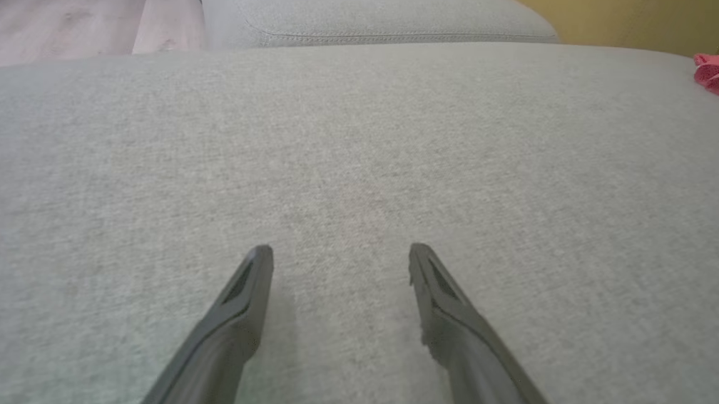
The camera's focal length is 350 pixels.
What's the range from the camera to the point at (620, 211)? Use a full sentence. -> From the viewpoint of this photo, the point at (620, 211) is 15.3 cm away.
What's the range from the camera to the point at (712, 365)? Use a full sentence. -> The estimated depth of the point at (712, 365) from the camera is 10.7 cm.
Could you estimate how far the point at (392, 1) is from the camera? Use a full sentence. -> Seen from the camera, the point at (392, 1) lies at a depth of 52.7 cm.
